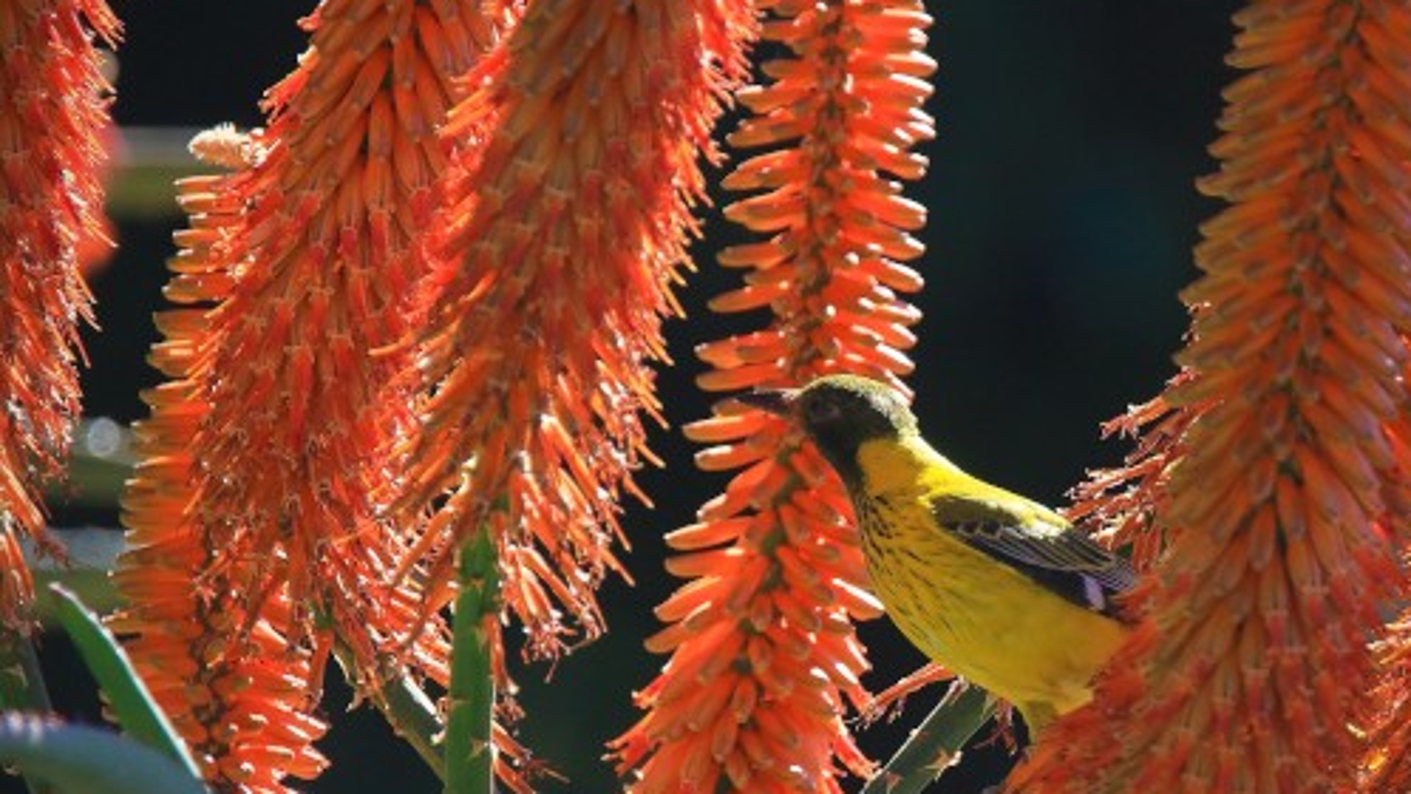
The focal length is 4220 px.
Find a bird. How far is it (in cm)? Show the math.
Pixel: (964, 554)
Edge pixels: (800, 389), (1092, 679)
Apparent size = √((1092 - 800)² + (679 - 389)²) = 412 px
Actual size ≈ 13.9 cm
Distance from the camera = focal length × actual size / apparent size = 4220 × 13.9 / 412 = 142.4 cm
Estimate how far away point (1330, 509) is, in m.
0.966
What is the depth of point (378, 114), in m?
1.122
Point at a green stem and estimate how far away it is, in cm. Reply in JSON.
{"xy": [913, 764], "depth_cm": 112.1}
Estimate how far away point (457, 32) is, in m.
1.111
